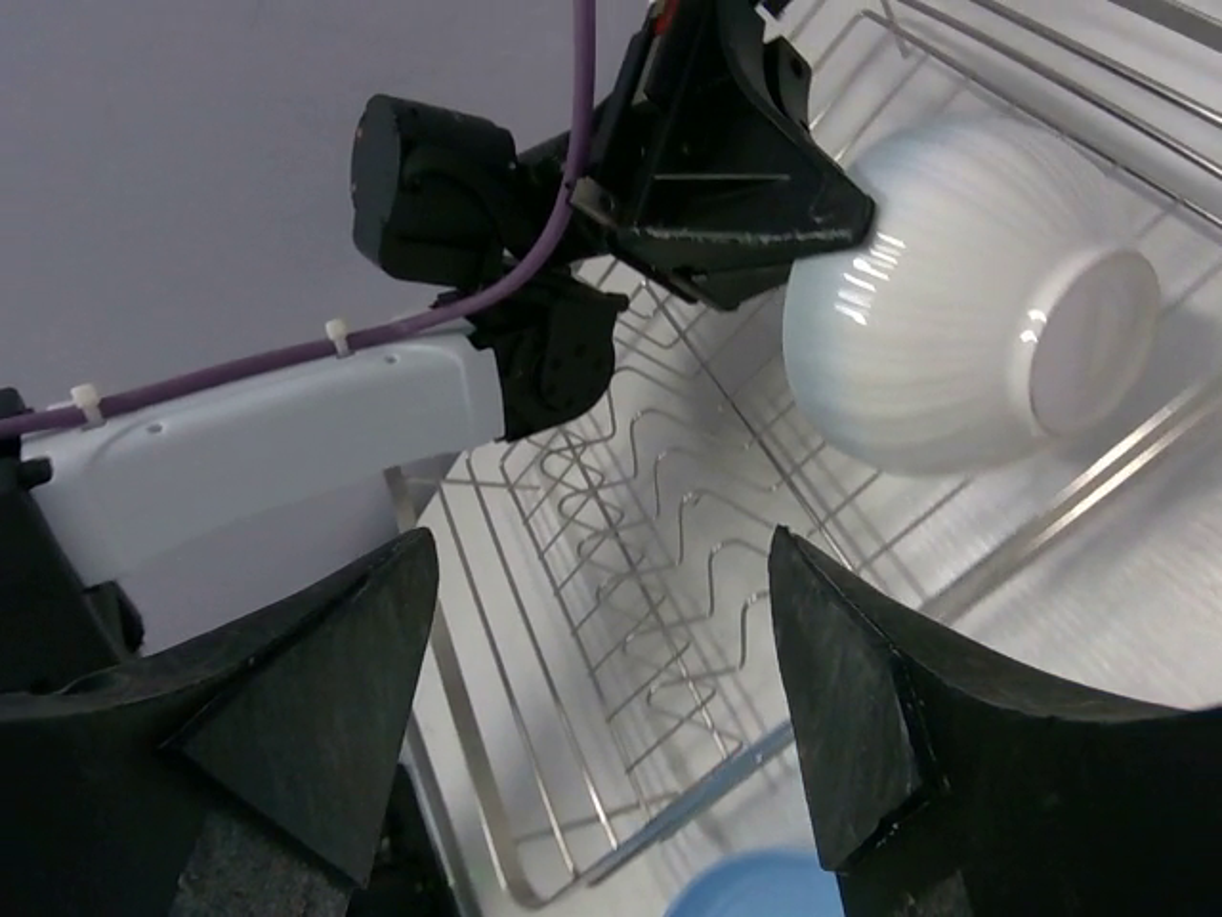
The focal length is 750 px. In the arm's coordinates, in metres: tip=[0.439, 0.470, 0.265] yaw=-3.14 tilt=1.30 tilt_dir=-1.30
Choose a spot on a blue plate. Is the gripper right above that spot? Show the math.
Blue plate: at (766, 883)
Spot straight below the gripper: (1007, 629)
Error right in the picture ≈ -0.116 m
Error up in the picture ≈ -0.110 m
Picture right, in the arm's axes = (cos(yaw), sin(yaw)) = (cos(-3.14), sin(-3.14)) = (-1.000, -0.002)
Picture up, in the arm's axes = (-sin(yaw), cos(yaw)) = (0.002, -1.000)
Move = error right · picture right + error up · picture up = -0.116 · (-1.000, -0.002) + (-0.110) · (0.002, -1.000) = (0.116, 0.110) m
New position = tip + move = (0.439, 0.470) + (0.116, 0.110) = (0.555, 0.580) m
Distance to move = √(0.116² + 0.110²) = 0.160 m
Lined up (within 0.02 m)? 0.160 ≥ 0.02, so no
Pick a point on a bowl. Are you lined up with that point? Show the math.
Bowl: at (965, 342)
Spot straight below the gripper: (1007, 629)
Error right in the picture ≈ 0.044 m (measured parallel to the ground, though from here the point appears left of the landing spot)
Error up in the picture ≈ 0.065 m
Picture right, in the arm's axes = (cos(yaw), sin(yaw)) = (cos(-3.14), sin(-3.14)) = (-1.000, -0.002)
Picture up, in the arm's axes = (-sin(yaw), cos(yaw)) = (0.002, -1.000)
Move = error right · picture right + error up · picture up = 0.044 · (-1.000, -0.002) + 0.065 · (0.002, -1.000) = (-0.044, -0.065) m
New position = tip + move = (0.439, 0.470) + (-0.044, -0.065) = (0.395, 0.405) m
Distance to move = √((-0.044)² + (-0.065)²) = 0.078 m
Lined up (within 0.02 m)? 0.078 ≥ 0.02, so no
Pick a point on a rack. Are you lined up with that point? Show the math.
Rack: at (604, 543)
Spot straight below the gripper: (1007, 629)
Error right in the picture ≈ -0.239 m
Error up in the picture ≈ 0.068 m
Picture right, in the arm's axes = (cos(yaw), sin(yaw)) = (cos(-3.14), sin(-3.14)) = (-1.000, -0.002)
Picture up, in the arm's axes = (-sin(yaw), cos(yaw)) = (0.002, -1.000)
Move = error right · picture right + error up · picture up = -0.239 · (-1.000, -0.002) + 0.068 · (0.002, -1.000) = (0.239, -0.068) m
New position = tip + move = (0.439, 0.470) + (0.239, -0.068) = (0.678, 0.402) m
Distance to move = √(0.239² + (-0.068)²) = 0.248 m
Lined up (within 0.02 m)? 0.248 ≥ 0.02, so no
